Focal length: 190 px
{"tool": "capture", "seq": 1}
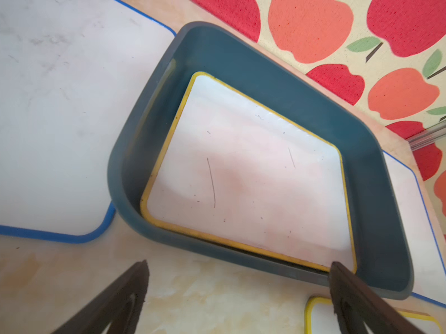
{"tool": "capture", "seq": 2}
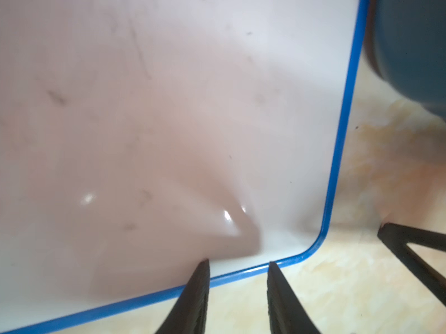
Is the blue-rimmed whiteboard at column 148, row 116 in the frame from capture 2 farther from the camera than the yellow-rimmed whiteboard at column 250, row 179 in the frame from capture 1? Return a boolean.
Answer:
false
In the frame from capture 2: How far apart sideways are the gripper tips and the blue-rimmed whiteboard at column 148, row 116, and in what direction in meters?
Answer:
left by 0.035 m
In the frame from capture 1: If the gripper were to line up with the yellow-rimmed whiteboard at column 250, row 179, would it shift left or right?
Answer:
right
